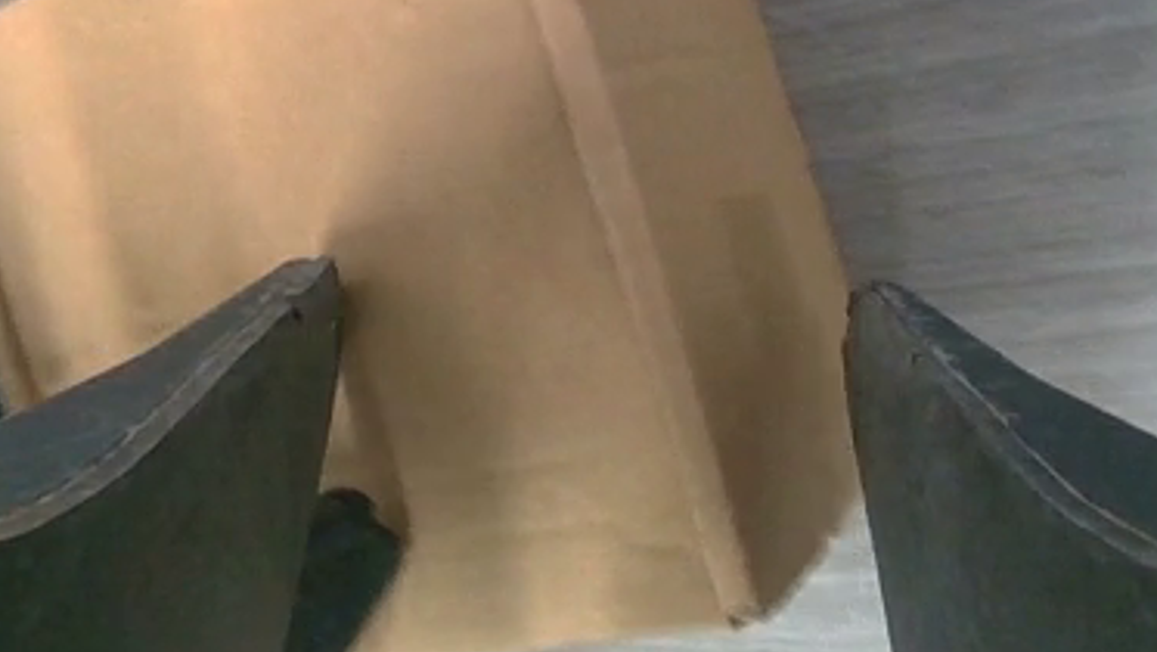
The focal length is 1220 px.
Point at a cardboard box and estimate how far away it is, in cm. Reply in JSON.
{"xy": [451, 48], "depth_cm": 13.6}
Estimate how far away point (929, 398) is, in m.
0.111
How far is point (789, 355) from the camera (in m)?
0.153
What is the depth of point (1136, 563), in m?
0.068
